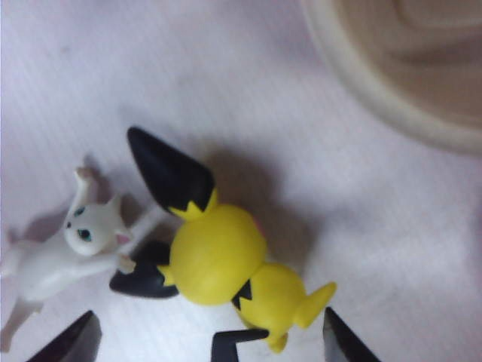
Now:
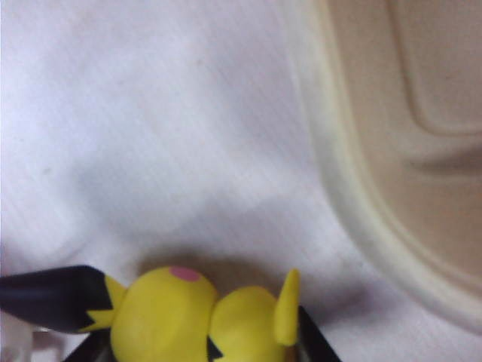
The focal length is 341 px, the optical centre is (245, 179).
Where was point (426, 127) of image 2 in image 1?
[407, 24]
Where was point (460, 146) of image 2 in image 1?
[435, 44]
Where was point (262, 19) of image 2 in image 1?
out of view
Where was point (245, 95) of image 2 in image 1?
out of view
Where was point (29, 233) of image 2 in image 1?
[49, 110]
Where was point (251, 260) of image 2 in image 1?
[244, 143]
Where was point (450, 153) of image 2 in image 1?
[426, 50]
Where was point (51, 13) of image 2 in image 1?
out of view
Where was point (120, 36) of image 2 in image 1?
out of view
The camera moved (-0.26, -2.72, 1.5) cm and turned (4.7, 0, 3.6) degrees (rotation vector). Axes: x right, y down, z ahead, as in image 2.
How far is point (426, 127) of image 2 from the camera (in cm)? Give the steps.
Match in image 1: (407, 24)
Lens distortion: small
Corrected for the turn = (407, 24) rotated by (-4.7, 0, -3.6) degrees = (393, 47)
Shift in y = 47 − 127 = -80 px
Pixels from centre = 47 − 179 = -132 px
Depth = (focal length × move down − pixels from centre × move ahead) / shift = (341 × (-2.72) − (-132) × 1.5) / (-80) = (-927.52 − (-198)) / (-80) = -729.52 / (-80) = 9.1 cm
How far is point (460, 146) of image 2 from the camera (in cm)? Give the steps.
Match in image 1: (435, 44)
Lens distortion: small
Corrected for the turn = (435, 44) rotated by (-4.7, 0, -3.6) degrees = (422, 64)
Shift in y = 64 − 146 = -82 px
Pixels from centre = 64 − 179 = -115 px
Depth = (focal length × move down − pixels from centre × move ahead) / shift = (341 × (-2.72) − (-115) × 1.5) / (-82) = (-927.52 − (-172.5)) / (-82) = -755.02 / (-82) = 9.2 cm
